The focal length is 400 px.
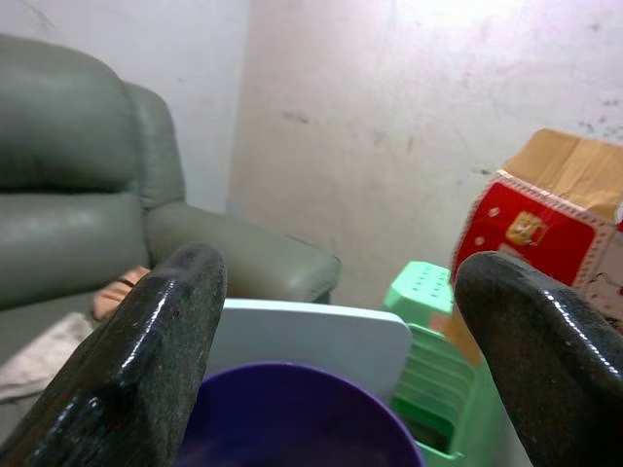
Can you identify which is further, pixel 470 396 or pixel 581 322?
pixel 470 396

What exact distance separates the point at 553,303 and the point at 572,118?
1028mm

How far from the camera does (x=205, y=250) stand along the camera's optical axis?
0.314 feet

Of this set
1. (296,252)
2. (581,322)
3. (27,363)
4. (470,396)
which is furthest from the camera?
(296,252)

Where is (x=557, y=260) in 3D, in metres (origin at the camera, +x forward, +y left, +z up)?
(0.226, -0.137, -0.016)

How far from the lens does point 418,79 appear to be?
3.657ft

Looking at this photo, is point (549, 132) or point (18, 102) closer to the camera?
point (549, 132)

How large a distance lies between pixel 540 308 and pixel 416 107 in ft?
3.758

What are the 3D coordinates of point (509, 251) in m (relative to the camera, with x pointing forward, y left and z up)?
(0.256, -0.124, -0.012)

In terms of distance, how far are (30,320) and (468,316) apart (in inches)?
36.85

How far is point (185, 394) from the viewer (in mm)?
75

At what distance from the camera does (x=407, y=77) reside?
1.134 meters

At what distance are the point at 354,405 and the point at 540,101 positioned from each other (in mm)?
837

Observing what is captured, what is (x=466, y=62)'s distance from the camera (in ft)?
3.378

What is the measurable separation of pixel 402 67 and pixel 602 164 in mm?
1026

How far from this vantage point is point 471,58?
1.022m

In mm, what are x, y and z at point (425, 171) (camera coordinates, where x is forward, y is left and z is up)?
(1125, -307, 173)

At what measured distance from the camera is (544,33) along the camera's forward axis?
3.016 ft

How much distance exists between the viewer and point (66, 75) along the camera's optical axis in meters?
0.913

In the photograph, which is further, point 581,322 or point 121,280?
point 121,280

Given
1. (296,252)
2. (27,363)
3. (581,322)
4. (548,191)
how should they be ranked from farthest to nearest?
(296,252) > (27,363) > (548,191) > (581,322)

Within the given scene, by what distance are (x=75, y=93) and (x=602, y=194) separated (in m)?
1.050

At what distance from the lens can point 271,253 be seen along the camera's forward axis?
0.933 meters
